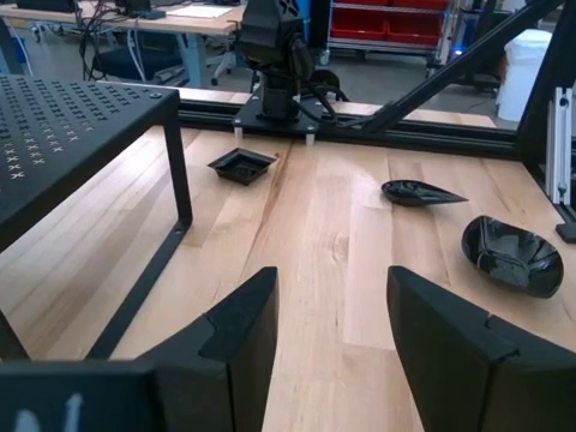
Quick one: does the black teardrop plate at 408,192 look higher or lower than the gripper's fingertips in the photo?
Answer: higher
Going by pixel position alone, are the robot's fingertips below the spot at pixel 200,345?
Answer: no
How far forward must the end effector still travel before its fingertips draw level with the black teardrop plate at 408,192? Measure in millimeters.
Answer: 332
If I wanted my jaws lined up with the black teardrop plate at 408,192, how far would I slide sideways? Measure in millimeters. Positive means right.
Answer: 112
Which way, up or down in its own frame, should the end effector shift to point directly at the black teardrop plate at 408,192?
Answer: down
